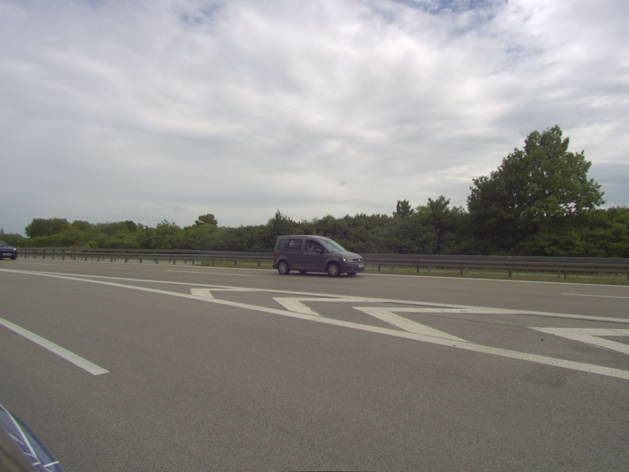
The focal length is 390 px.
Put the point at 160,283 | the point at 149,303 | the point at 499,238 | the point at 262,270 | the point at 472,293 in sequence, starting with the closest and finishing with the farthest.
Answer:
the point at 149,303 < the point at 472,293 < the point at 160,283 < the point at 262,270 < the point at 499,238

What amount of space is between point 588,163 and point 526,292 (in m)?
29.9

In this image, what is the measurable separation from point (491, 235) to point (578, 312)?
29792 mm

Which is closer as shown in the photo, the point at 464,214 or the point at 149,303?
the point at 149,303

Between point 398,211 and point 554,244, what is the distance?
16060mm

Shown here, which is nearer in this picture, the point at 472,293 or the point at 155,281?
the point at 472,293

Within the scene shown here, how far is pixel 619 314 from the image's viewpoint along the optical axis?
7.40 metres

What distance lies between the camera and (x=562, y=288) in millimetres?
12059

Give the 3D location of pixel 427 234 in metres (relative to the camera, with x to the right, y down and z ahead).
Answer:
(11.07, -0.11, 37.76)

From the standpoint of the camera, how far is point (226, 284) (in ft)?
45.4

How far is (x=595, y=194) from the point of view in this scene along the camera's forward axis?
3296 centimetres

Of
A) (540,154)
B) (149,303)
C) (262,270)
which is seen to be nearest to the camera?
(149,303)

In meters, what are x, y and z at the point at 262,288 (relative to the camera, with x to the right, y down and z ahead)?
(-1.60, 1.61, 12.36)

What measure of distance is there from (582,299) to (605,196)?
96.6 ft

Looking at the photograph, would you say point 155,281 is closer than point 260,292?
No

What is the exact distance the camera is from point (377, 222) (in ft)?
142

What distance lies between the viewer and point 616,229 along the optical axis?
29155mm

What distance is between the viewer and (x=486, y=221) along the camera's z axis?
1358 inches

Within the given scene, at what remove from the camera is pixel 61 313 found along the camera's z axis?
8499 millimetres

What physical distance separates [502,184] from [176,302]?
1245 inches

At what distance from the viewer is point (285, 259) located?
17790mm

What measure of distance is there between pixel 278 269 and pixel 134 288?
6.58m

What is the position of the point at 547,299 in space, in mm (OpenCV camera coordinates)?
(5798, 1542, 9551)
